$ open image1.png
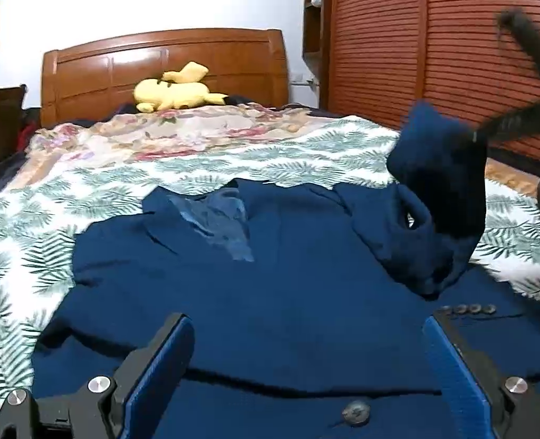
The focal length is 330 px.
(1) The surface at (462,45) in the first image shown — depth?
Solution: 77.8 cm
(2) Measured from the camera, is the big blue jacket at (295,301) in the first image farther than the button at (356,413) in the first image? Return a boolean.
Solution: true
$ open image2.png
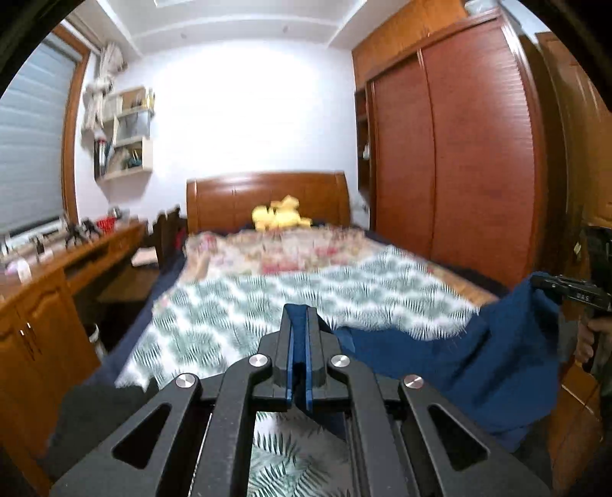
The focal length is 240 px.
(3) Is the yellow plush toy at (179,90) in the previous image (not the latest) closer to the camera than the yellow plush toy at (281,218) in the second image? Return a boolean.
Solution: true
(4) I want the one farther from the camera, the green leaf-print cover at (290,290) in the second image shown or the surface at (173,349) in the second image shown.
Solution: the green leaf-print cover at (290,290) in the second image shown
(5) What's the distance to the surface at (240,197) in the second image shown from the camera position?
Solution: 182.5 cm
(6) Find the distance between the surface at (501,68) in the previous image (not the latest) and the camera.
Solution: 67.4 cm
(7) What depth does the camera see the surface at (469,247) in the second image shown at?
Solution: 93.5 cm
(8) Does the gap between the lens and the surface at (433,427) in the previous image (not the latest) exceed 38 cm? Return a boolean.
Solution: false
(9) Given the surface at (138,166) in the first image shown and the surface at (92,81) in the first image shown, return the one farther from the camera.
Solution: the surface at (92,81) in the first image shown
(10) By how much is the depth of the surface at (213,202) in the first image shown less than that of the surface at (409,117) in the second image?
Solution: 70.0 cm
